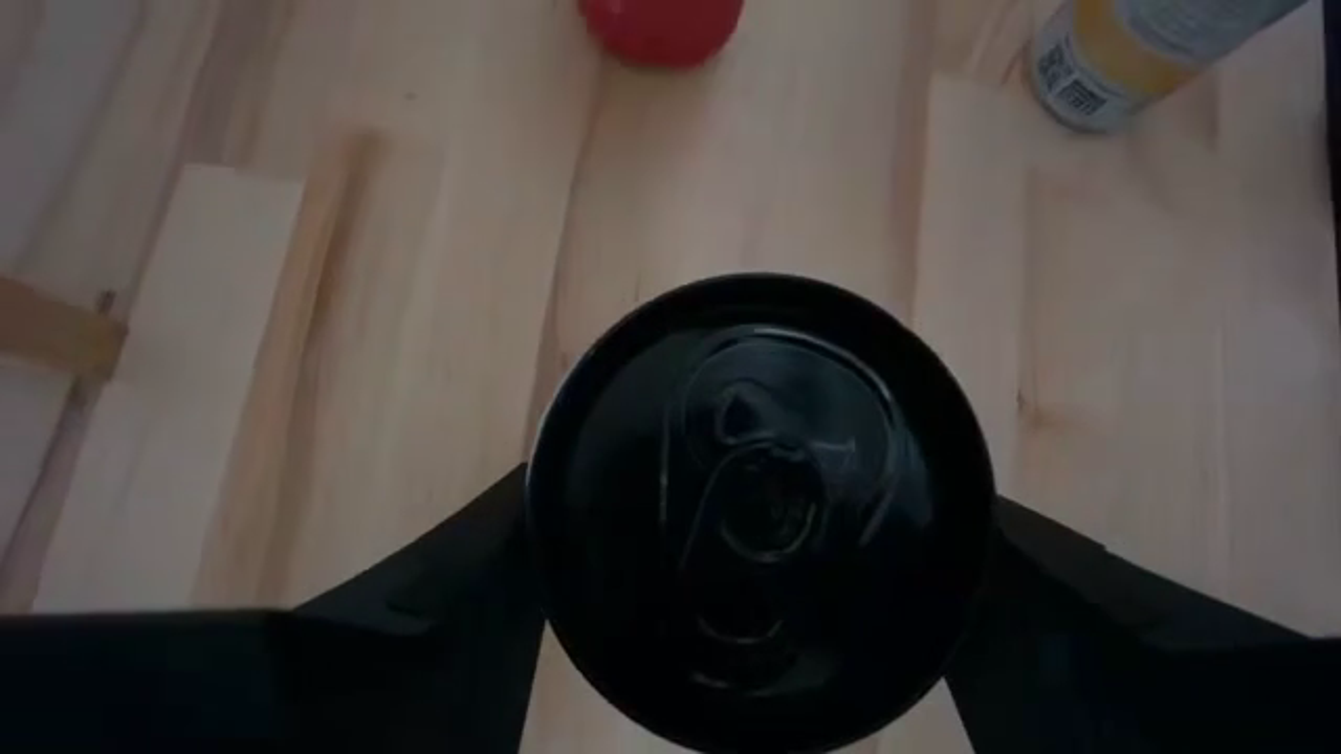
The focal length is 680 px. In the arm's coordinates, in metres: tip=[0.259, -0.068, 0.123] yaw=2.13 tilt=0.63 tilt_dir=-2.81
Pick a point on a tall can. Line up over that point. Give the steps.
Tall can: pixel (759, 503)
Where the gripper would land: (737, 502)
Offset right in the image ≈ -0.004 m
Offset up in the image ≈ -0.002 m
Image right, in the arm's axes = (cos(yaw), sin(yaw)) = (cos(2.13), sin(2.13)) = (-0.531, 0.848)
Image up, in the arm's axes = (-sin(yaw), cos(yaw)) = (-0.848, -0.531)
Move = offset right × image right + offset up × image up = -0.004 × (-0.531, 0.848) + (-0.002) × (-0.848, -0.531) = (0.004, -0.002) m
New position = tip + move = (0.259, -0.068) + (0.004, -0.002) = (0.263, -0.070) m
Length of the move = √(0.004² + (-0.002)²) = 0.004 m
Lined up to begin with (within 0.02 m)? 0.004 < 0.02, so yes
